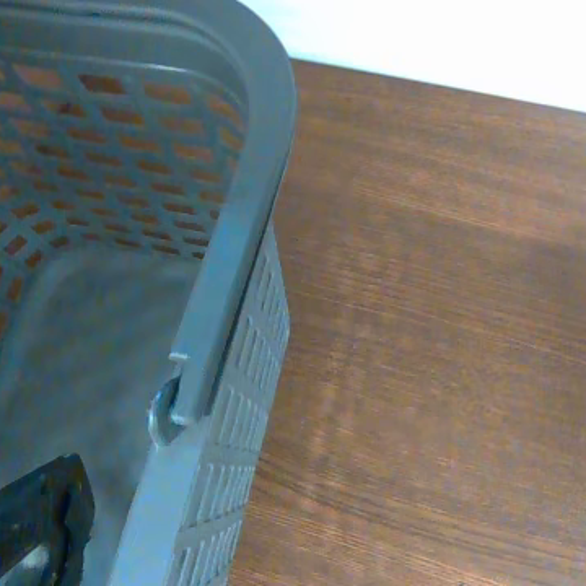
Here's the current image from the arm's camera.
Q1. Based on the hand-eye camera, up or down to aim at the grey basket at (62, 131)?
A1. Up.

